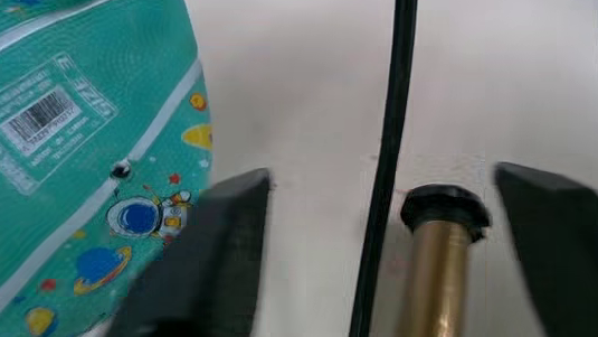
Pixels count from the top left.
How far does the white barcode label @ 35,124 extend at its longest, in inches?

Approximately 1.0 in.

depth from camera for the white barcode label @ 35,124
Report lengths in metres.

0.156 m.

